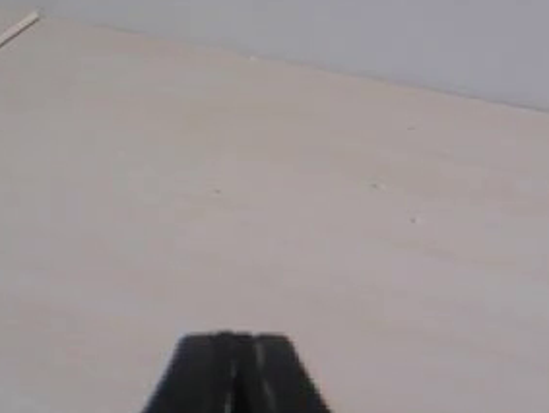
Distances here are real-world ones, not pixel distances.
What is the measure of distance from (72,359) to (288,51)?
0.332m

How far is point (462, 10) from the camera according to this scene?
617mm

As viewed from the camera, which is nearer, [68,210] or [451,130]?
[68,210]

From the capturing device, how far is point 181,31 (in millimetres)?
680

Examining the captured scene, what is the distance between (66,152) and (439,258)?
0.709 feet

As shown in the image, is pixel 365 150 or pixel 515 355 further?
pixel 365 150

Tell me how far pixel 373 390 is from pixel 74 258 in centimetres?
15.5

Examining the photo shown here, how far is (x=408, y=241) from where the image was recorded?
1.635 feet

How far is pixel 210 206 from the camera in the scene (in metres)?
0.507

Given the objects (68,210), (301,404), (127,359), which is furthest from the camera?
(68,210)

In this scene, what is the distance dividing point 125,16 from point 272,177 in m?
0.218

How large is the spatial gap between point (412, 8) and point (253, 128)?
13.8 cm

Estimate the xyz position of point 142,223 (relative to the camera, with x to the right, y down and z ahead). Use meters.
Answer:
(-0.068, 0.009, 0.487)

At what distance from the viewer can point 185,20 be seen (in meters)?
0.673

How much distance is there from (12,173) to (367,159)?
0.672ft

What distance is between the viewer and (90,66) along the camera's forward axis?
2.094 feet

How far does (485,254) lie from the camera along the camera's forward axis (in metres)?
0.495

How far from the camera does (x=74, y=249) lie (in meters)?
0.463

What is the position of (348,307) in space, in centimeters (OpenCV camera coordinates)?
(3.4, 4.6, 44.7)

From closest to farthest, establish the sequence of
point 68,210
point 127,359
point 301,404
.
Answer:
point 301,404
point 127,359
point 68,210

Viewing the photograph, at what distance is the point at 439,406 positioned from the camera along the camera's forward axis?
1.312ft

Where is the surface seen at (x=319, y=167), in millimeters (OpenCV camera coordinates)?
(26, -23, 555)
